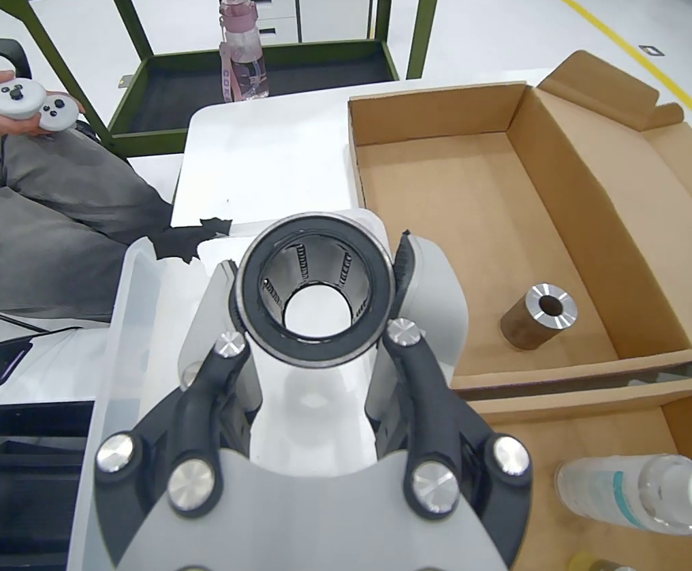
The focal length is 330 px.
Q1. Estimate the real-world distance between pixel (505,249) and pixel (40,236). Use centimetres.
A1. 66.4

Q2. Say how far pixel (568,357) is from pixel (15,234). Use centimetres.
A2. 73.0

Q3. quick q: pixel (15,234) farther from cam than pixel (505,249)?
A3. Yes.

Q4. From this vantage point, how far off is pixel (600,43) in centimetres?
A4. 165.6

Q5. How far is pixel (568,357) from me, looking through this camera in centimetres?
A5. 28.6

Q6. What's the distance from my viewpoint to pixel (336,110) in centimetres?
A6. 45.0

